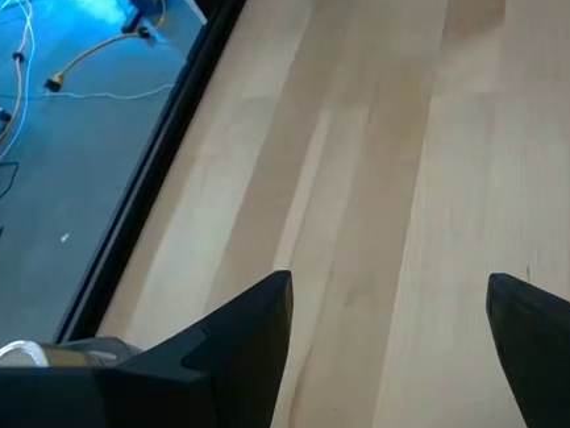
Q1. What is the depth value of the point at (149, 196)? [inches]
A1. 16.3 inches.

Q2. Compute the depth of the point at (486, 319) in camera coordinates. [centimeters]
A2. 22.3 centimeters.

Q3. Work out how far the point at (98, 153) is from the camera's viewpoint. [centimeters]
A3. 232.8 centimeters.

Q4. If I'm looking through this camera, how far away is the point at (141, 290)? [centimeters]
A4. 36.6 centimeters.

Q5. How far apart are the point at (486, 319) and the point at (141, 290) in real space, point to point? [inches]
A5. 10.6 inches.

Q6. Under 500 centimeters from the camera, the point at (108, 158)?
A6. Yes.

